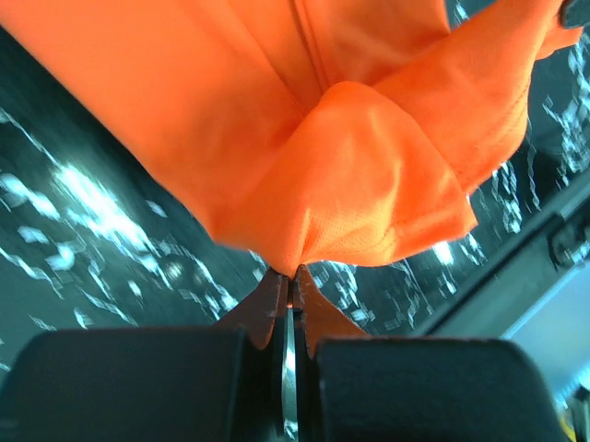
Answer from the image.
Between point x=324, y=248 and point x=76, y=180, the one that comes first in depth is point x=324, y=248.
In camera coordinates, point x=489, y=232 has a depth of 15.7 inches.
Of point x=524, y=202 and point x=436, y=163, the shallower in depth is point x=436, y=163.
